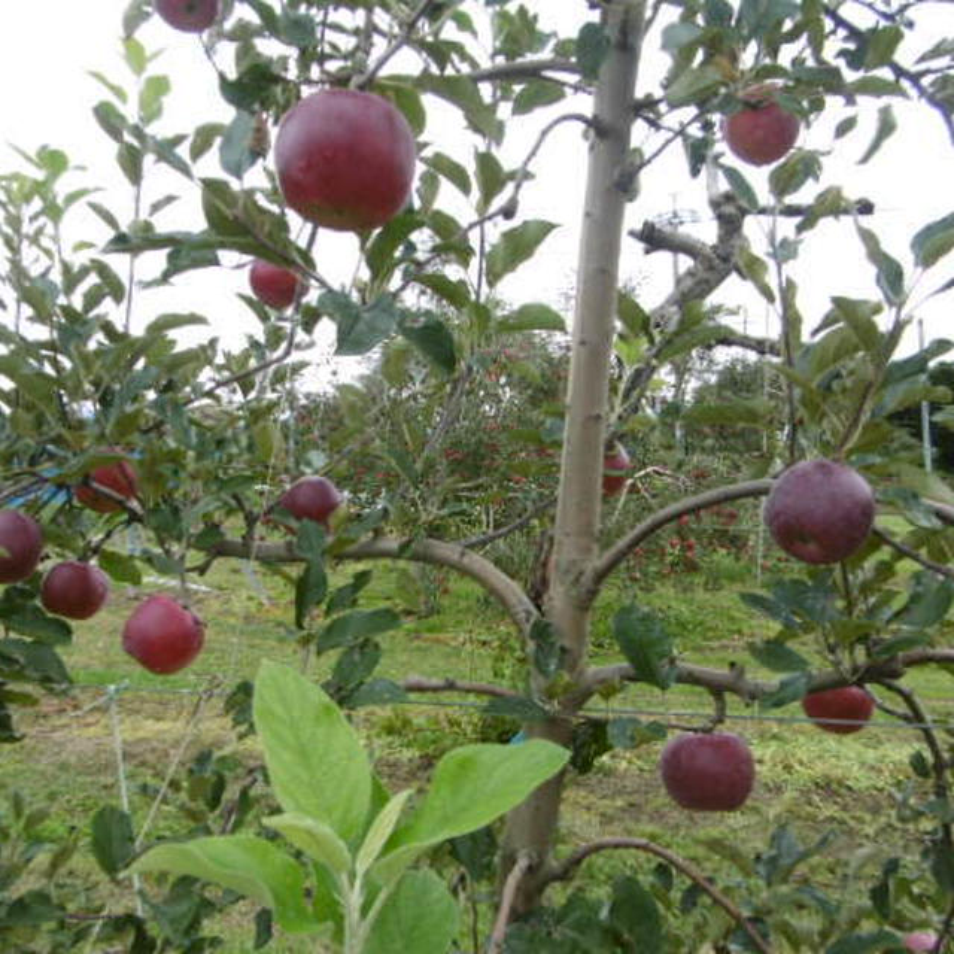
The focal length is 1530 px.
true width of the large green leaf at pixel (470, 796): 3.3 cm
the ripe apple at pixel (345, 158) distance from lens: 89.4 cm
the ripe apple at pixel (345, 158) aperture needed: 8.5 cm
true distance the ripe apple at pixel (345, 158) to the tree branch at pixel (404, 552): 37.4 cm
